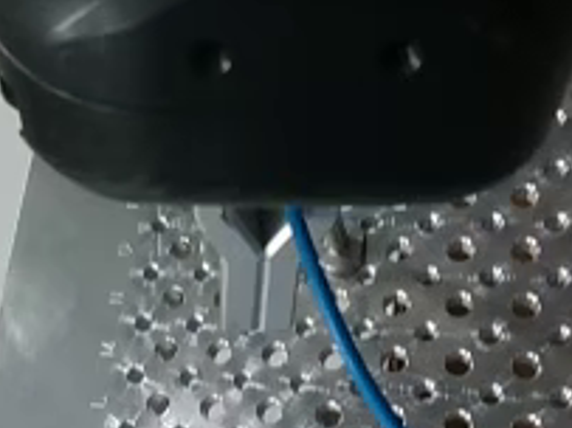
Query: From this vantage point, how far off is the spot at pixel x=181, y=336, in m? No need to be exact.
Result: The spot at pixel x=181, y=336 sits about 0.30 meters away.
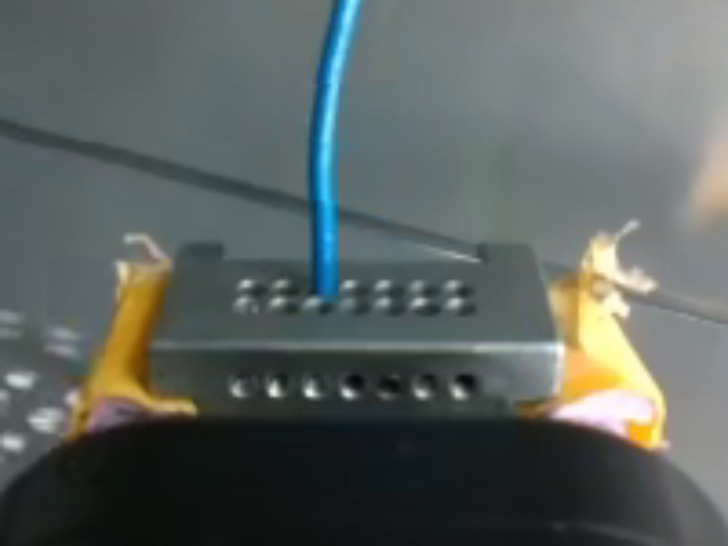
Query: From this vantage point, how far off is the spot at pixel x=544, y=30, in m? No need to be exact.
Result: The spot at pixel x=544, y=30 sits about 0.23 meters away.
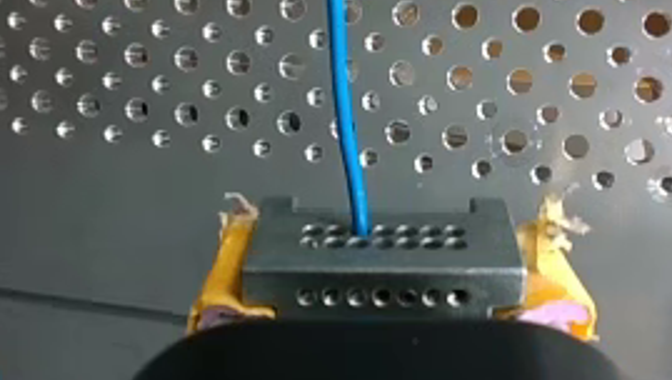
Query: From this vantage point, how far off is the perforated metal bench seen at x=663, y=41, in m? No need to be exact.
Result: The perforated metal bench seen at x=663, y=41 sits about 0.23 meters away.
